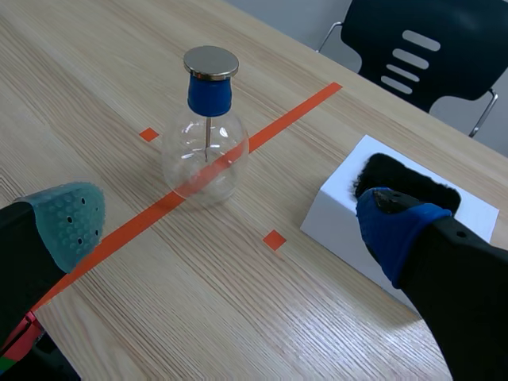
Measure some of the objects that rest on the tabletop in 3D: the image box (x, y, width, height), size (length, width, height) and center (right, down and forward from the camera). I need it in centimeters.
1. clear glass flask: [163, 46, 85, 160]; [8.2, 6.5, 15.5]; [-5.0, -5.0, 31.2] cm

